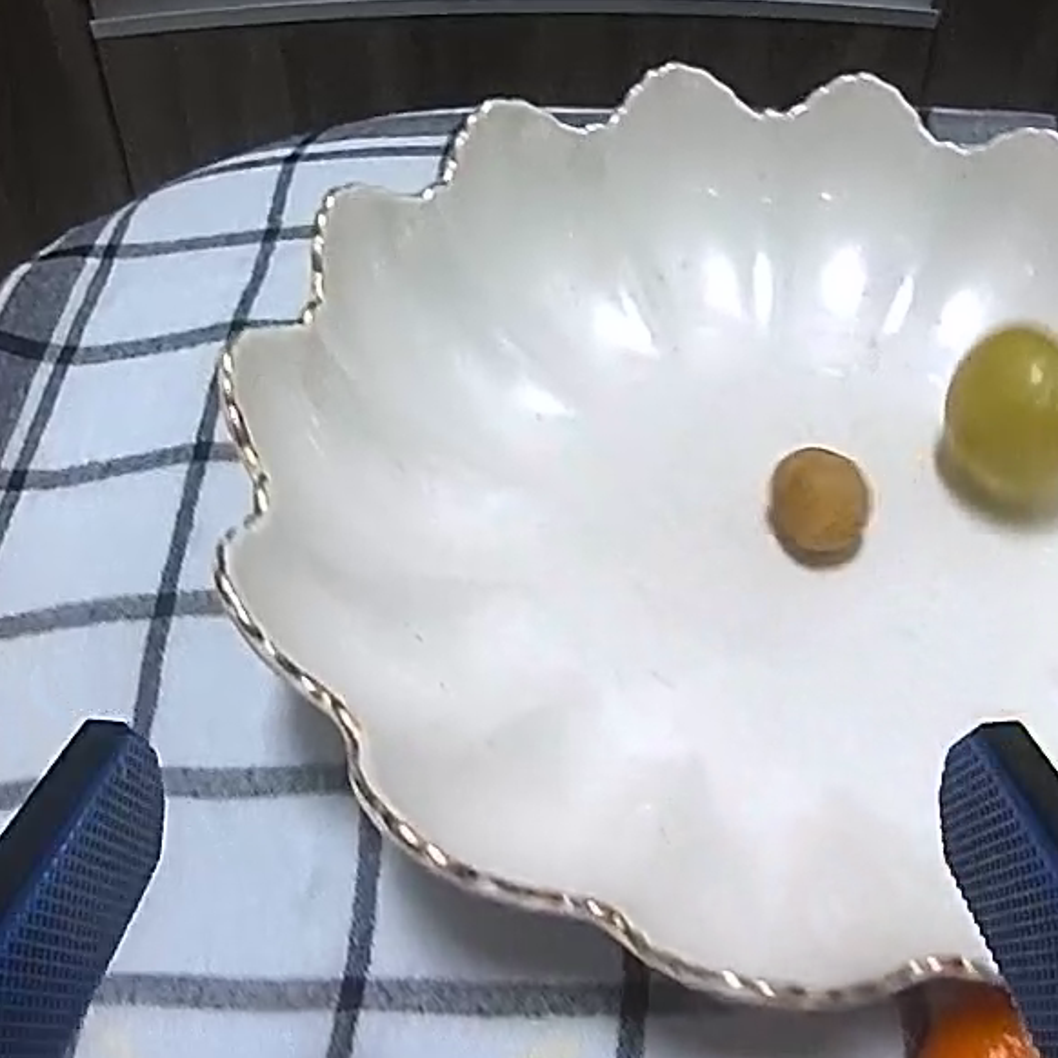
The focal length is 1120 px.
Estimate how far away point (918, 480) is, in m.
0.310
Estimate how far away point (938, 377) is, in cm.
33.6
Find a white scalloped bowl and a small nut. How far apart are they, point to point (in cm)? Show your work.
White scalloped bowl: at (538, 389), depth ≈ 32.6 cm
Small nut: at (820, 488), depth ≈ 27.9 cm
Difference in the image plane ≈ 7.7 cm
Depth difference = 32.6 − 27.9 = 4.7 cm
Straight-line distance = √(difference in the image plane² + depth difference²) = √(7.7² + 4.7²) = 9.0 cm
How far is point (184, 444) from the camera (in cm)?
32.5
